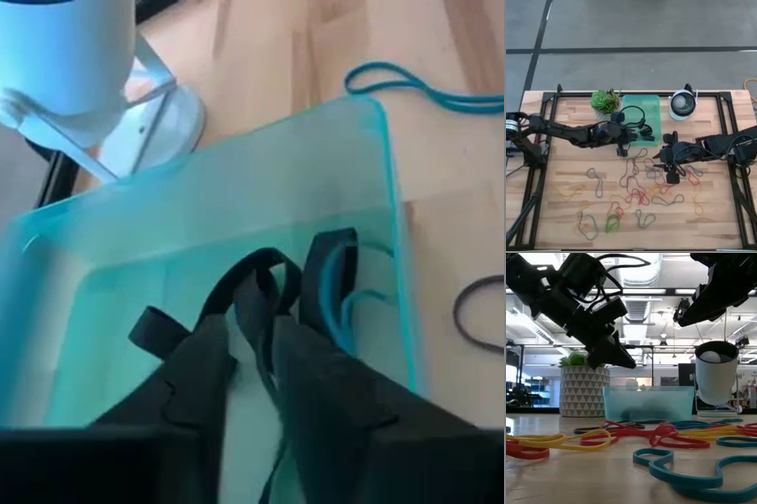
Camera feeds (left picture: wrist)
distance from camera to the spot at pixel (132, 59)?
30.0cm
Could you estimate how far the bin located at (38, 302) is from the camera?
31.1cm
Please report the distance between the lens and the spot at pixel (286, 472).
19.7cm
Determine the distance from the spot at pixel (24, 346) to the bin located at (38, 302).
3.2cm
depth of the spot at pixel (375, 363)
20.4cm
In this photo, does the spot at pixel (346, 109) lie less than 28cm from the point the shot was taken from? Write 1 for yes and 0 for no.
1
